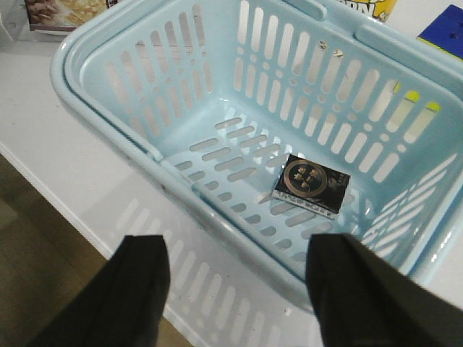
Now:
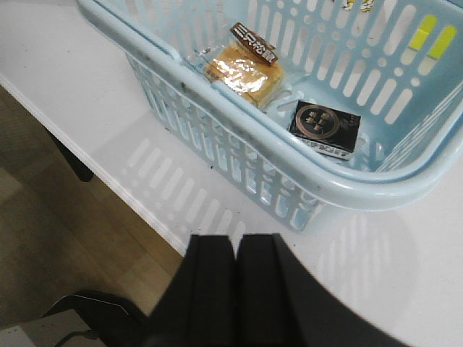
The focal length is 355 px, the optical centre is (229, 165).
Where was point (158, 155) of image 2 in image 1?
[147, 216]
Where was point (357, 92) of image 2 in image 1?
[344, 151]
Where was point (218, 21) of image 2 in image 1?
[205, 80]
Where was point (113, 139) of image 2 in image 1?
[102, 200]
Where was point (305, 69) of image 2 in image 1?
[293, 124]
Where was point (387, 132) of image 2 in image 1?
[376, 190]
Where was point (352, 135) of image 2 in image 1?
[339, 195]
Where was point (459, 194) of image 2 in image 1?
[450, 253]
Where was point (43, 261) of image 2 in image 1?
[39, 292]
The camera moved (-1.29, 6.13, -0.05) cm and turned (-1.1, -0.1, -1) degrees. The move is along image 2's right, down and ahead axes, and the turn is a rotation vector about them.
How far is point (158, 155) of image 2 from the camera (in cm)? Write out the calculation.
Same point in image 1: (147, 216)
Lens distortion: small
Without the rotation = (147, 216) rotated by (1.1, 0.1, 1) degrees = (147, 208)
Shift in y = 208 - 155 = 53 px
Pixels from centre = 208 - 165 = 43 px
Depth = (focal length * move down - pixels from centre * move ahead) / shift = (355 * 6.13 - 43 * (-0.05)) / 53 = (2176.15 - (-2.15)) / 53 = 2178.3 / 53 = 41.1 cm
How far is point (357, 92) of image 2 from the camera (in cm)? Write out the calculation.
Same point in image 1: (344, 151)
Lens distortion: small
Without the rotation = (344, 151) rotated by (1.1, 0.1, 1) degrees = (345, 146)
Shift in y = 146 - 92 = 54 px
Pixels from centre = 146 - 165 = -19 px
Depth = (focal length * move down - pixels from centre * move ahead) / shift = (355 * 6.13 - (-19) * (-0.05)) / 54 = (2176.15 - 0.95) / 54 = 2175.2 / 54 = 40.3 cm
